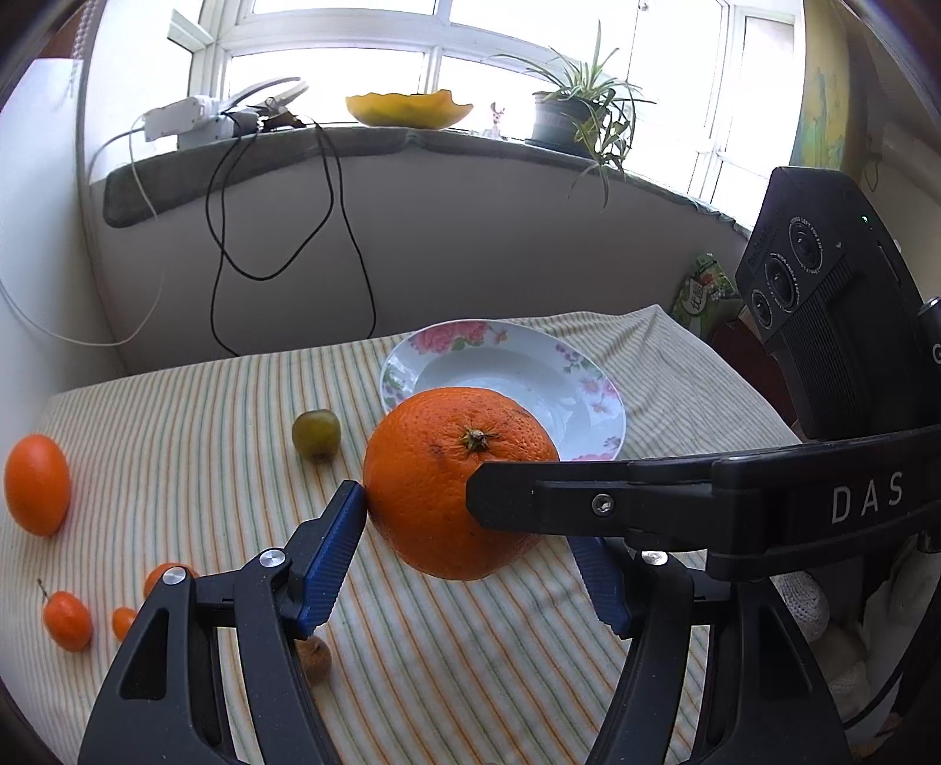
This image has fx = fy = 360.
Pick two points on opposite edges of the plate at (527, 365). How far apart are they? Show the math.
Real size ≈ 17.9 cm
Edges: (391, 352), (626, 415)
Apparent size = √((626 - 391)² + (415 - 352)²) = 243 px
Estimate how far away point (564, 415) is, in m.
0.272
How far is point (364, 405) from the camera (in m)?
0.262
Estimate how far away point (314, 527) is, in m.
0.087
